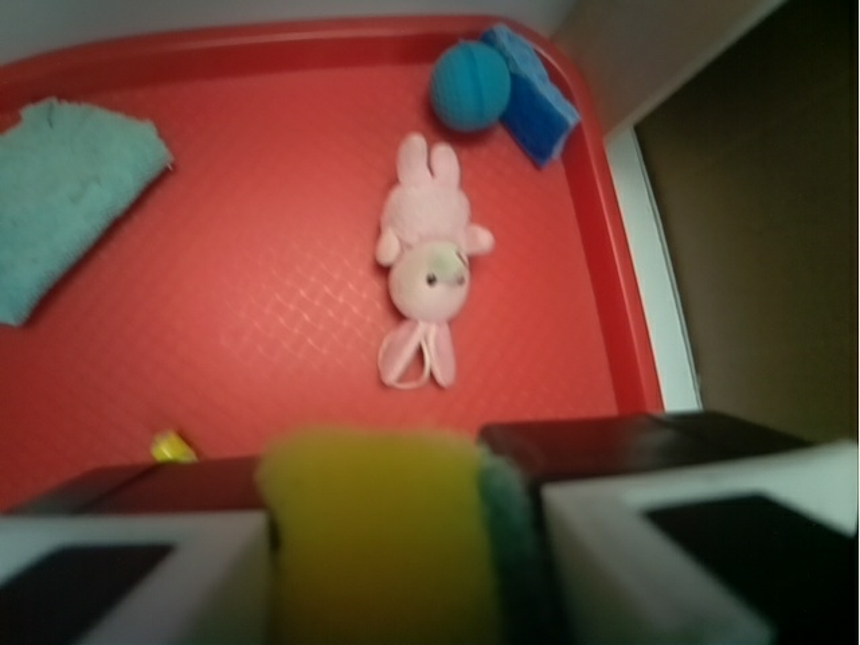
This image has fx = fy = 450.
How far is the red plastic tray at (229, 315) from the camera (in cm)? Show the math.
Real size ~ 29.6 cm
Opposite edges: (70, 271), (613, 191)
Apparent size = sqrt((613 - 70)**2 + (271 - 191)**2) = 549 px
Depth = focal length * real size / apparent size = 450 * 29.6 / 549 = 24.3 cm
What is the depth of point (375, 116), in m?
0.250
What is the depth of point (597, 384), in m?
0.255
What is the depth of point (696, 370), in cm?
26.6
